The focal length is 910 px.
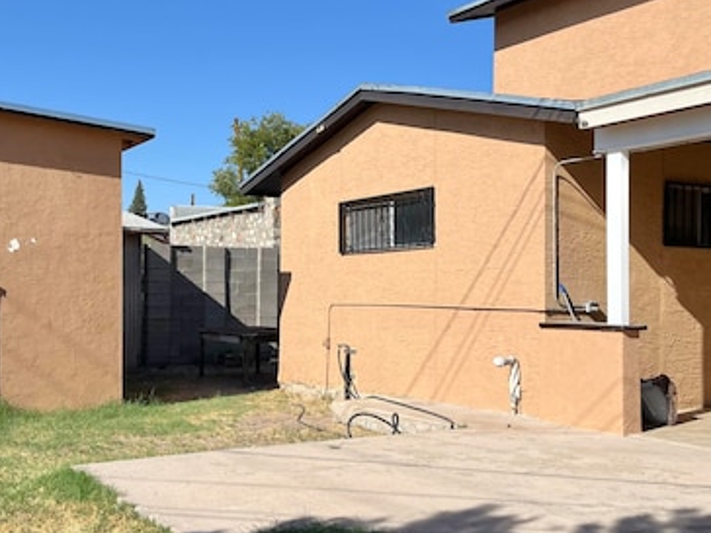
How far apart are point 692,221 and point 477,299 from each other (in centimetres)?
252

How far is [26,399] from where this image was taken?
32.8 ft

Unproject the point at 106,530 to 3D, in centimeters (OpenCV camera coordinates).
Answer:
(-146, 155, 521)

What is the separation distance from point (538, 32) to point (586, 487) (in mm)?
8513

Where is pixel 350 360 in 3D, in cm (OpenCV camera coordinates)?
(-7, 124, 1202)

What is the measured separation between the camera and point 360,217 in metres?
12.1

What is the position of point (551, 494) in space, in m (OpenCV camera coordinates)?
(1.25, 1.47, 5.97)

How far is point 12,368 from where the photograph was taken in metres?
9.91

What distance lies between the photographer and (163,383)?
13982mm

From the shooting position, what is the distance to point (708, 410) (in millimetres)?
10242

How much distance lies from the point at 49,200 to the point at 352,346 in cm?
430

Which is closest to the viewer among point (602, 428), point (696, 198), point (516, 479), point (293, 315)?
point (516, 479)

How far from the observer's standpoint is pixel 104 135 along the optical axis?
10674 mm

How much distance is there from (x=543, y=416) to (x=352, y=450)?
8.02 feet

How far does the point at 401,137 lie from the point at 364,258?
1692mm

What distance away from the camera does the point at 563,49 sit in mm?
12749

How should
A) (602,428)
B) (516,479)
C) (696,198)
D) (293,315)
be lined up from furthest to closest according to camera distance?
(293,315)
(696,198)
(602,428)
(516,479)

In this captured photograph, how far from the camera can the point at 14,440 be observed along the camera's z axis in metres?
8.50

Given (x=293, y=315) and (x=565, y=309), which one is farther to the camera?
(x=293, y=315)

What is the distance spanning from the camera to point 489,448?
7.67 m

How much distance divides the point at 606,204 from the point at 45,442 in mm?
5937

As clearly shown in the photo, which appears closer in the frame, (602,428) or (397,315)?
(602,428)

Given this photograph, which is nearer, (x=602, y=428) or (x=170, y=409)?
(x=602, y=428)
